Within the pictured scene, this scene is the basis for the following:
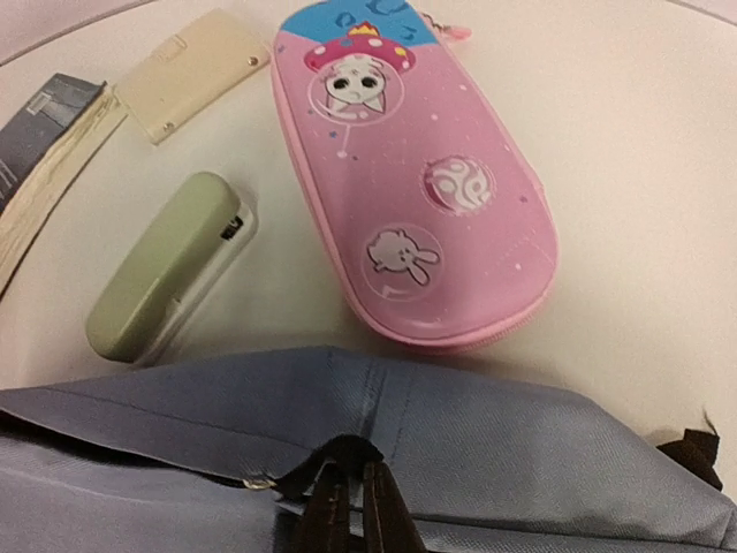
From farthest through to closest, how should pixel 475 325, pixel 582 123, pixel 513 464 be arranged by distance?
pixel 582 123, pixel 475 325, pixel 513 464

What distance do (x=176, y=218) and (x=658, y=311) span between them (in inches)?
9.83

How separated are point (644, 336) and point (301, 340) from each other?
176mm

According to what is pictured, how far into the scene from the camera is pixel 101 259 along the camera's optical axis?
216mm

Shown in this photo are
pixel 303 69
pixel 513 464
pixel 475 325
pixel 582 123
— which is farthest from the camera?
pixel 582 123

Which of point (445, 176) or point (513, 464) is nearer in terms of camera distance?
point (513, 464)

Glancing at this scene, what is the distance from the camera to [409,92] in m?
0.181

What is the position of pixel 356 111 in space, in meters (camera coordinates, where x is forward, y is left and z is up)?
(0.179, 0.002, 0.080)

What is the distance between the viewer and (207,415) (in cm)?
13.0

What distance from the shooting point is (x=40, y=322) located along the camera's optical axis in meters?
0.208

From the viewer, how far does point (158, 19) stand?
11.79 inches

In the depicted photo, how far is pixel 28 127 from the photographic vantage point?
24.0 cm

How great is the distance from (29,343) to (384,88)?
10.95 inches

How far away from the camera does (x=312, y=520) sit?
0.066 metres

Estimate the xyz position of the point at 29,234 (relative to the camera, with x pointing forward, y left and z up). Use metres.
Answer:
(0.223, 0.246, 0.032)

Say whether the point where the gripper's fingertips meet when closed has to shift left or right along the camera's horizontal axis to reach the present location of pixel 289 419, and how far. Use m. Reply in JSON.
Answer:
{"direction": "left", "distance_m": 0.027}

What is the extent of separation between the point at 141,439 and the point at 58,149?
0.226 metres

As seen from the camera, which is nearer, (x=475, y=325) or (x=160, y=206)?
(x=475, y=325)

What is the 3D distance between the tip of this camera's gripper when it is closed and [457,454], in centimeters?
4.5

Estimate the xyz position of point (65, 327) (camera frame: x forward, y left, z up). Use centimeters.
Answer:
(20.5, 19.0, -3.2)

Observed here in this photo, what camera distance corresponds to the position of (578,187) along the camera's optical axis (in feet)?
0.646

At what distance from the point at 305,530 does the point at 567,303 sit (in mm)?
165

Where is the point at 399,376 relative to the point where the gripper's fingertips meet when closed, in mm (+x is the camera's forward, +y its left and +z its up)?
(49, -12, 15)

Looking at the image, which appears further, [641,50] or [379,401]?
[641,50]

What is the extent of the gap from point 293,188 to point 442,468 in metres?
0.161

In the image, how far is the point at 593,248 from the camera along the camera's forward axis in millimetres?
185

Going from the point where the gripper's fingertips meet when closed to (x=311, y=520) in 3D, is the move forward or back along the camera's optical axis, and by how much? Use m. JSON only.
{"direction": "back", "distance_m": 0.028}
